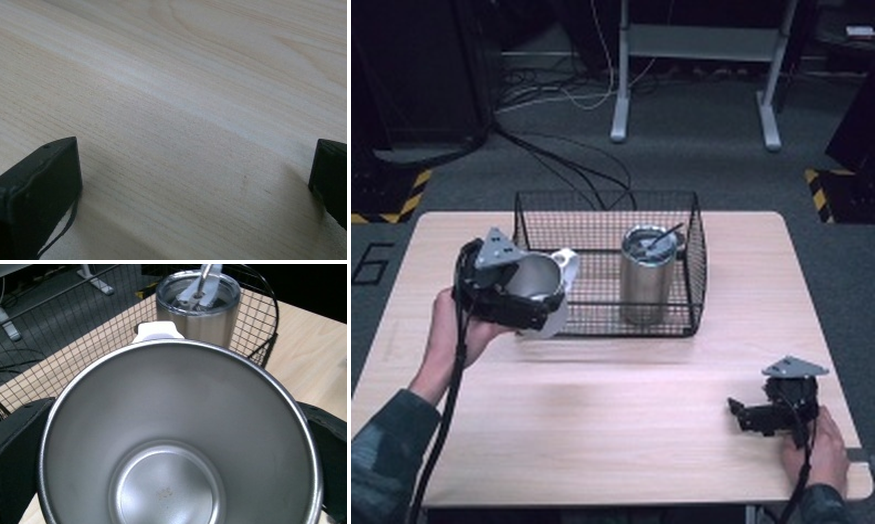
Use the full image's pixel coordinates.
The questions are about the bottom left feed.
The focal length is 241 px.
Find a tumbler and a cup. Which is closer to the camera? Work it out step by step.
Tumbler: pixel (199, 314), depth ≈ 22.4 cm
Cup: pixel (177, 447), depth ≈ 10.8 cm
Comparison: 10.8 < 22.4
Answer: cup
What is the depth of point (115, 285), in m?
1.93
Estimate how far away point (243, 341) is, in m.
0.45
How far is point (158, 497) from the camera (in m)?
0.10
